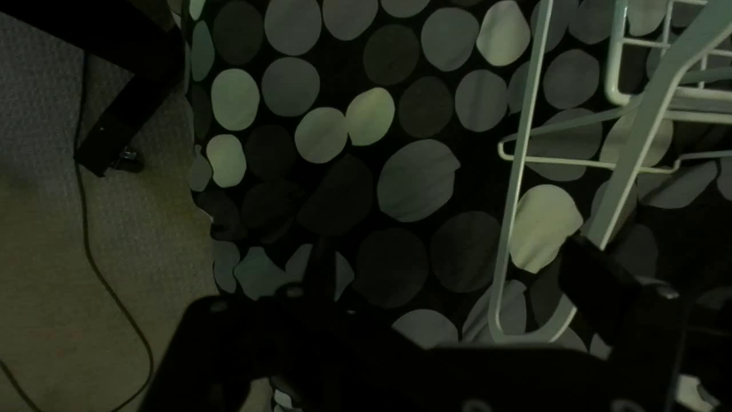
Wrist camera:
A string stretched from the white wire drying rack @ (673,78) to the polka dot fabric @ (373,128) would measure 0.25 m.
